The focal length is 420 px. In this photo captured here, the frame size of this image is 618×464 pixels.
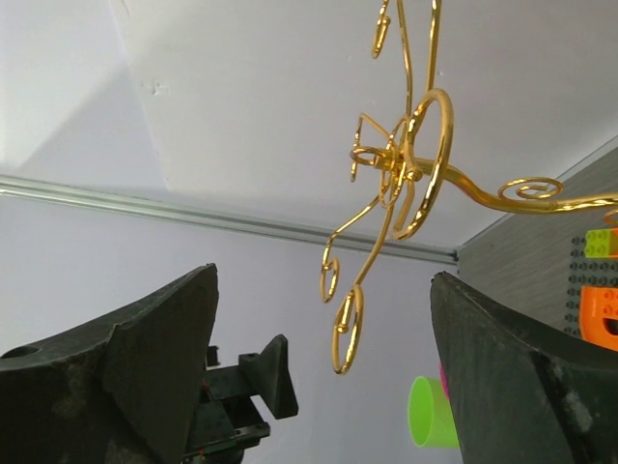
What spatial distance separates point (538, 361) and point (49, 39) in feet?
1.898

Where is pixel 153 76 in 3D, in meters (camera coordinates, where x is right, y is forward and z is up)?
(-0.188, 0.513, 0.188)

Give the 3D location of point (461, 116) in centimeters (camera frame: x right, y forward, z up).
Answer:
(18.8, 50.5, 14.2)

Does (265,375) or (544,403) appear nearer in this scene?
(544,403)

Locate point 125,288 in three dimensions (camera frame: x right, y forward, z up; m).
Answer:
(-0.346, 0.802, -0.107)

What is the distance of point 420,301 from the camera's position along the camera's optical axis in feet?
2.871

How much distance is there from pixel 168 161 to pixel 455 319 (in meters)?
0.651

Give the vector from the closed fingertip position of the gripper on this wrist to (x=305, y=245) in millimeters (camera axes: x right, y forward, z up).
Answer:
(-10, 733, -10)

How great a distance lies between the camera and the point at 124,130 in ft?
2.060

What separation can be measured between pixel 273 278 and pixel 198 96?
16.41 inches

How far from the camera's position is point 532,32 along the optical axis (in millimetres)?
384

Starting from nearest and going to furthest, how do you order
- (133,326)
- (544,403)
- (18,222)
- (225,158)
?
(544,403), (133,326), (225,158), (18,222)

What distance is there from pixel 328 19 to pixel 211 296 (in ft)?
1.145

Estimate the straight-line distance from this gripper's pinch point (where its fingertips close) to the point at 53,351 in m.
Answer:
0.088

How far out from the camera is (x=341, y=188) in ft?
2.324

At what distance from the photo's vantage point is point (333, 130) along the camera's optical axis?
0.564 metres

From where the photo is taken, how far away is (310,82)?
48.8cm

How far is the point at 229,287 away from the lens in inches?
32.69

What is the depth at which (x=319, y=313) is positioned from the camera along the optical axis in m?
0.837

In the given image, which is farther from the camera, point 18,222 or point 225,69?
point 18,222

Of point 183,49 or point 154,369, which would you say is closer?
point 154,369

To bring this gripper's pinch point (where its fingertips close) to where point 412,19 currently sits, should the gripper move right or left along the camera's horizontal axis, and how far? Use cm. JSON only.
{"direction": "right", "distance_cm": 9.5}

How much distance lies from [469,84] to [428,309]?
53.5 centimetres

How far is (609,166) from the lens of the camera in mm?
481

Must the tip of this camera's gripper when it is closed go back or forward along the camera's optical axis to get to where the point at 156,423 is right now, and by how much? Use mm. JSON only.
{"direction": "back", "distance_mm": 47}

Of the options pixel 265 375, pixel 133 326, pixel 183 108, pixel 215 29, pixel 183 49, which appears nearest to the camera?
pixel 133 326

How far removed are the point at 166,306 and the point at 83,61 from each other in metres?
0.509
